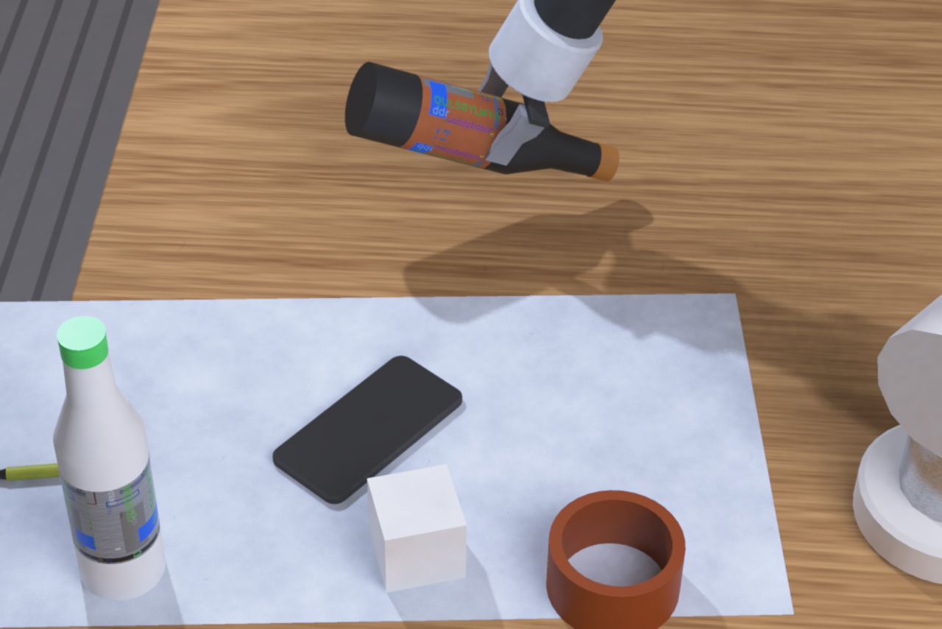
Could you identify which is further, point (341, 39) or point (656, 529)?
point (341, 39)

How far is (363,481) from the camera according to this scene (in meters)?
1.436

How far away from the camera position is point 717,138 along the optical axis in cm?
173.6

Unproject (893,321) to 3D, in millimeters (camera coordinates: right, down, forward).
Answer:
(338, 6, 1571)

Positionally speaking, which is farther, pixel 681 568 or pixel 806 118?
pixel 806 118

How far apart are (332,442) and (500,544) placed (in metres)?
0.153

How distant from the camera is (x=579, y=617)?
1338 millimetres

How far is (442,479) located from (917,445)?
329 mm

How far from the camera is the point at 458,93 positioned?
5.131 feet

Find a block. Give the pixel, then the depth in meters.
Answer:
[416,528], 1.338 meters

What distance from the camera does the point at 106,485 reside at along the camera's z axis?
1279mm

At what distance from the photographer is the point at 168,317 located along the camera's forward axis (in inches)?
61.60

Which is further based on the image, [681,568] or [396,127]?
[396,127]

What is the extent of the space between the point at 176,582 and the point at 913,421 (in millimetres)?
519

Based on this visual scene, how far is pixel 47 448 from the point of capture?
1462mm

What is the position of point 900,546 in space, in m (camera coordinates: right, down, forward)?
(0.300, 0.162, 1.372)

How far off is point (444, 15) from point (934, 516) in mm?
735

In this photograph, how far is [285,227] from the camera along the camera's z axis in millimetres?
1644
